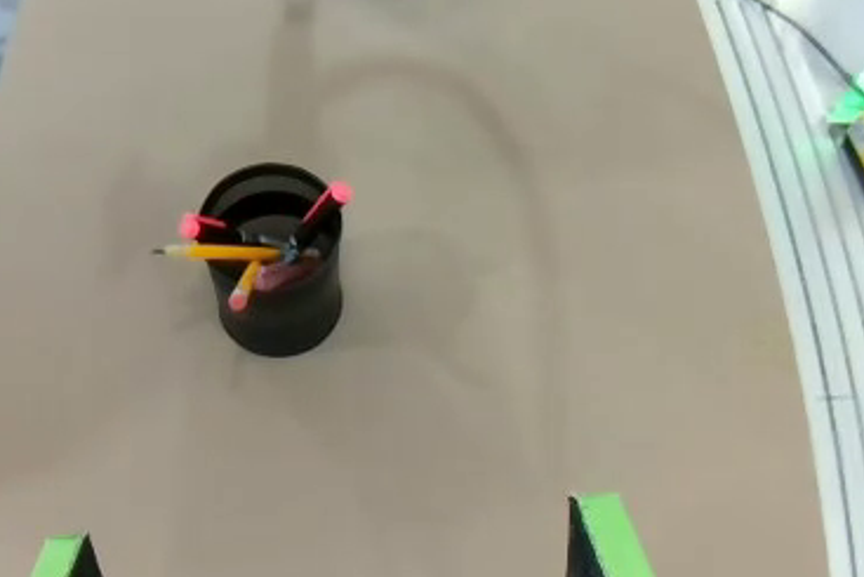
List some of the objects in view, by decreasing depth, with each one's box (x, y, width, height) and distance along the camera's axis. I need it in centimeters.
1. red pen: [285, 181, 68, 80], 46.7 cm
2. red pen: [179, 212, 63, 33], 46.7 cm

